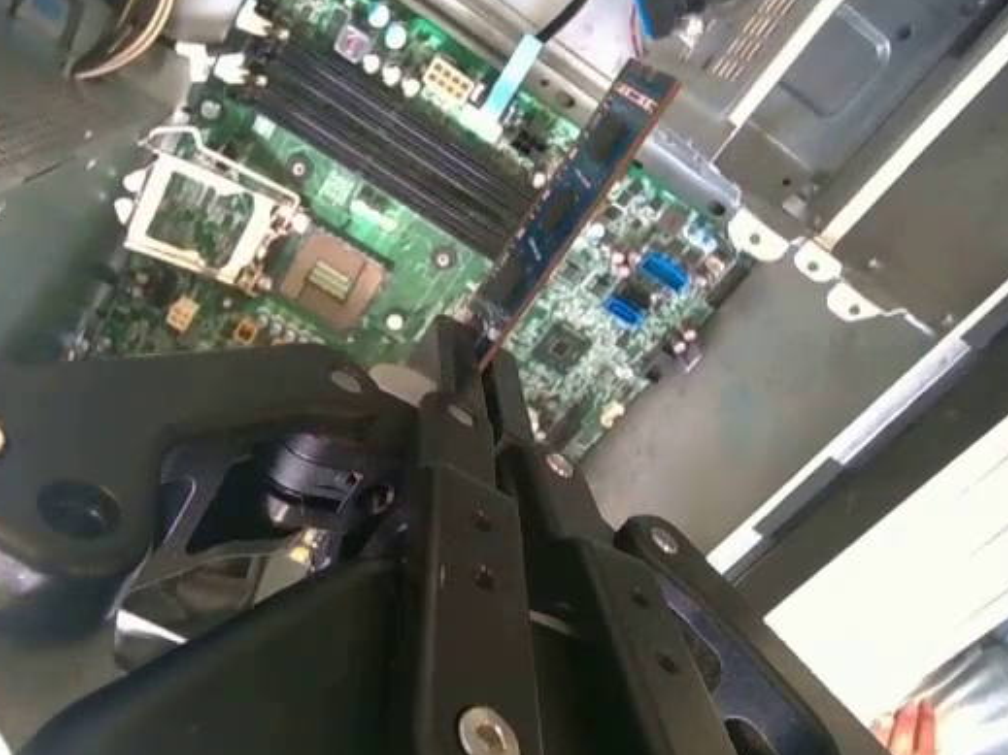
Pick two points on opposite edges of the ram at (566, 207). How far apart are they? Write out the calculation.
True span ~ 5.8 cm
Edge pixels: (482, 336), (655, 71)
Span in pixels = sqrt((655 - 482)**2 + (336 - 71)**2) = 316 px
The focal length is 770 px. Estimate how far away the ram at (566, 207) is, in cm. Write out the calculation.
Depth = focal length * true span / span in pixels = 770 * 5.8 / 316 = 14.1 cm
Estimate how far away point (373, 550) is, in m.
0.10
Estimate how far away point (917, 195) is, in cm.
27.8
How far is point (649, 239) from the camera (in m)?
0.34
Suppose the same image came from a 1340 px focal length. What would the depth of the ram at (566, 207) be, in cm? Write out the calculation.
Depth = focal length * true span / span in pixels = 1340 * 5.8 / 316 = 24.6 cm
